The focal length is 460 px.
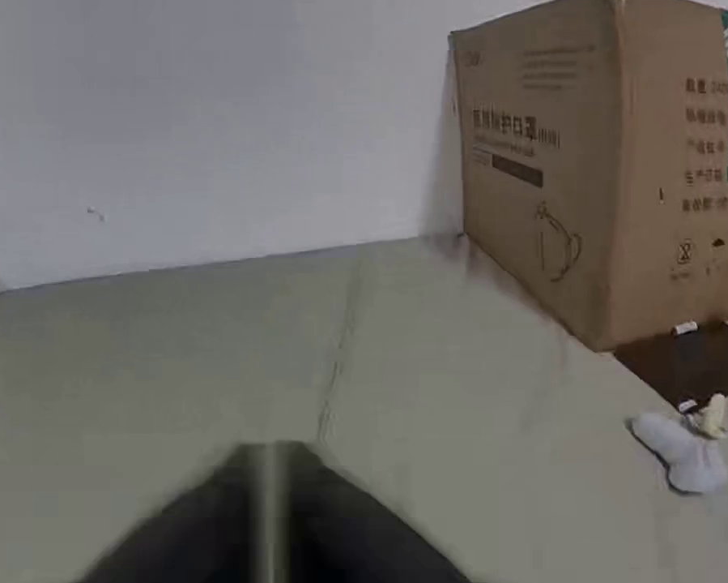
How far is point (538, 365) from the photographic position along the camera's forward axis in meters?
0.62

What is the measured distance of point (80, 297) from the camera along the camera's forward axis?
92.4 centimetres

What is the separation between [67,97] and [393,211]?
0.86 m

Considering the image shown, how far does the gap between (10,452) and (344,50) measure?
1015 millimetres

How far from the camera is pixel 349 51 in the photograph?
37.94 inches

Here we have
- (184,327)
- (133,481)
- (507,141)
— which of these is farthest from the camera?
(507,141)

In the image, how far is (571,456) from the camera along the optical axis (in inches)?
18.01

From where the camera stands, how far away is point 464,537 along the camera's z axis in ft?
1.24

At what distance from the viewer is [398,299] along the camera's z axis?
2.741 ft

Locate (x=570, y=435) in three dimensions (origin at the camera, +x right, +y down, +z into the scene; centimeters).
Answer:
(24.1, 16.3, 48.6)

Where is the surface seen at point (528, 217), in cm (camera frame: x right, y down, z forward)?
(30.6, -12.9, 81.5)

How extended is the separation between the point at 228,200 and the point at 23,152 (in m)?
0.56

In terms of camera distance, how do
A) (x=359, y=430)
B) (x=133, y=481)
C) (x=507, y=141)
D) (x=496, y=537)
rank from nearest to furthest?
(x=496, y=537) < (x=133, y=481) < (x=359, y=430) < (x=507, y=141)

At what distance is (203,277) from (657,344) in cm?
90.6

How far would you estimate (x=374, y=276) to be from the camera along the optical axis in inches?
36.95

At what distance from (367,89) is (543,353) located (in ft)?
2.33

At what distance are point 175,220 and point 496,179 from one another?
753 mm

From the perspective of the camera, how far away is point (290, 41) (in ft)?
3.05

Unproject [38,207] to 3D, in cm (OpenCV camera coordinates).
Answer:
(-82.7, -20.9, 95.8)

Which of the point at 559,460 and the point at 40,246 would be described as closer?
the point at 559,460

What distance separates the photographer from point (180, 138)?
97.1 centimetres

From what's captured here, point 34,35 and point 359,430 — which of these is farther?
point 34,35
